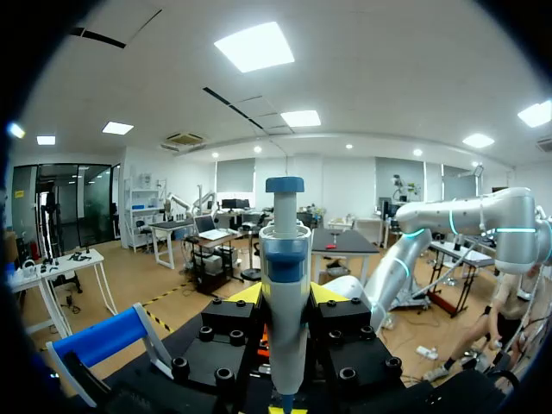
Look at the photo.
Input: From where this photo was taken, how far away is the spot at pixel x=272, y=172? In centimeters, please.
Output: I'd estimate 554.0 cm.
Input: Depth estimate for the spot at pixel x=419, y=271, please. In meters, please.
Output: The depth is 2.649 m.
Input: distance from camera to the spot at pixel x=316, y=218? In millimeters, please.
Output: That's 3900 mm.
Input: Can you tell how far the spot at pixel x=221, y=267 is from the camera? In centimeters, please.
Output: I'd say 267.6 cm.
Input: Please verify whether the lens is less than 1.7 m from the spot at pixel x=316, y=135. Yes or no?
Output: No
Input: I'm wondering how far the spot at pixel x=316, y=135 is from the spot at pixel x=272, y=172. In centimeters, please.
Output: About 230.6 cm apart.
